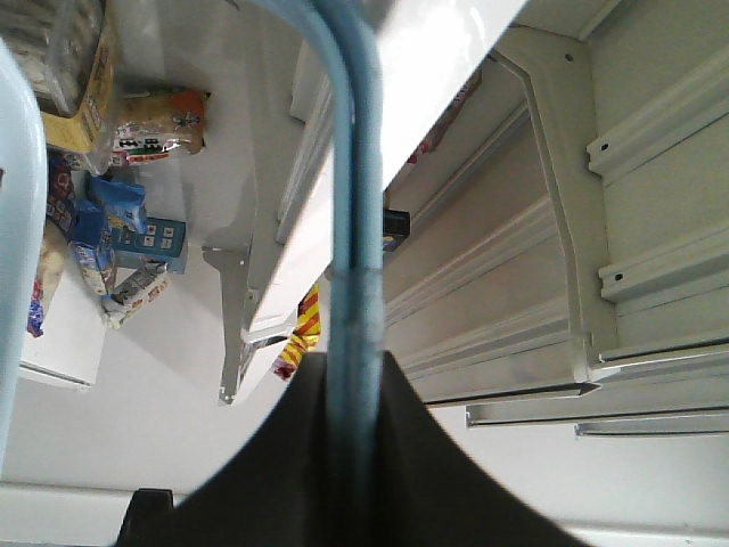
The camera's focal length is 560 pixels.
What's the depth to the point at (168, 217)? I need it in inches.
Around 46.0in

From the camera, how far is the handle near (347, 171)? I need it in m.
Around 0.089m

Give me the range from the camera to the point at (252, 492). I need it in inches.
Around 2.8in

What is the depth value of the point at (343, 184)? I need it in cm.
Around 9.0cm

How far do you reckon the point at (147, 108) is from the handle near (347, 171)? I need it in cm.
Around 71.3cm

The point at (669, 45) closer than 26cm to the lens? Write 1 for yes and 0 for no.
0

